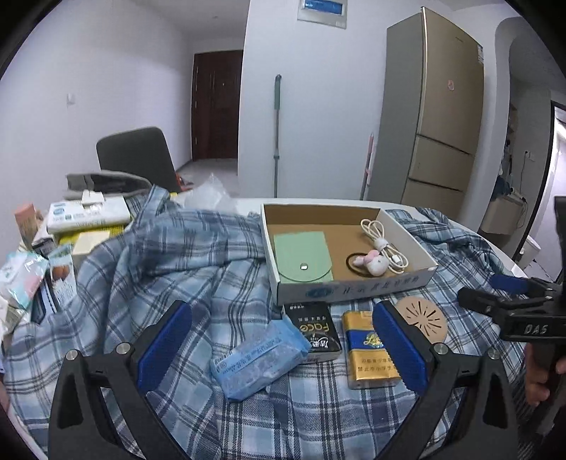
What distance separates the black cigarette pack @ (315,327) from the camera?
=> 19.3 cm
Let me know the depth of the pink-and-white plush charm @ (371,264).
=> 27.9 cm
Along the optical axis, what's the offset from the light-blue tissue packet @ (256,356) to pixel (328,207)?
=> 23.4 cm
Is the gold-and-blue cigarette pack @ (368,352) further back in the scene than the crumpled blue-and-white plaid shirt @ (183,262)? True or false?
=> False
